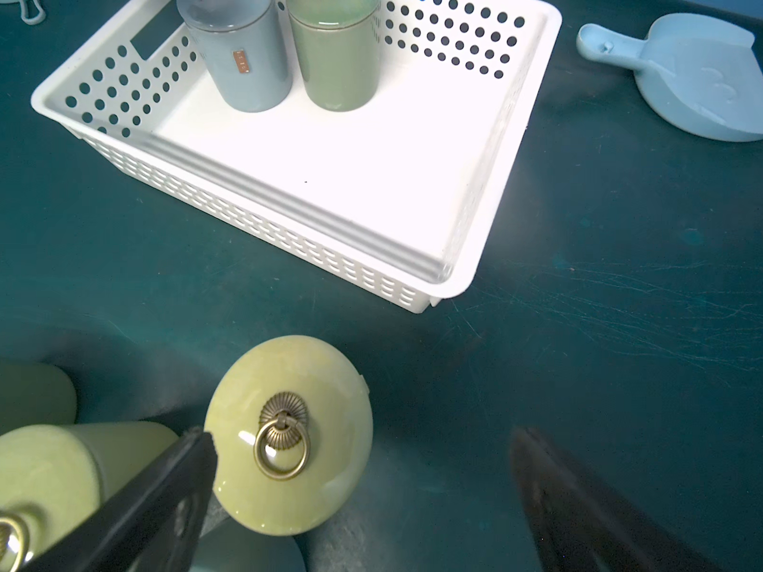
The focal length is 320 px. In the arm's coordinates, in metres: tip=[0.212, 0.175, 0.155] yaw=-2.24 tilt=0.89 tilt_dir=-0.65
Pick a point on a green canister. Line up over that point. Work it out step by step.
Green canister: pixel (335, 28)
Where the gripper would land: (361, 446)
Gap right in the picture ≈ -0.022 m
Gap up in the picture ≈ 0.281 m
Picture right, in the arm's axes = (cos(yaw), sin(yaw)) = (cos(-2.24), sin(-2.24)) = (-0.620, -0.784)
Picture up, in the arm's axes = (-sin(yaw), cos(yaw)) = (0.784, -0.620)
Move = gap right × picture right + gap up × picture up = -0.022 × (-0.620, -0.784) + 0.281 × (0.784, -0.620) = (0.234, -0.157) m
Target = tip + move = (0.212, 0.175) + (0.234, -0.157) = (0.446, 0.018) m
Length of the move = √(0.234² + (-0.157)²) = 0.282 m
Already lined up (within 0.02 m)? 0.282 ≥ 0.02, so no
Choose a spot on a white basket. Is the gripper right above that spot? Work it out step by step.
White basket: pixel (371, 189)
Where the gripper would land: (361, 446)
Gap right in the picture ≈ 0.007 m
Gap up in the picture ≈ 0.201 m
Picture right, in the arm's axes = (cos(yaw), sin(yaw)) = (cos(-2.24), sin(-2.24)) = (-0.620, -0.784)
Picture up, in the arm's axes = (-sin(yaw), cos(yaw)) = (0.784, -0.620)
Move = gap right × picture right + gap up × picture up = 0.007 × (-0.620, -0.784) + 0.201 × (0.784, -0.620) = (0.153, -0.130) m
Target = tip + move = (0.212, 0.175) + (0.153, -0.130) = (0.365, 0.045) m
Length of the move = √(0.153² + (-0.130)²) = 0.201 m
Lined up (within 0.02 m)? 0.201 ≥ 0.02, so no
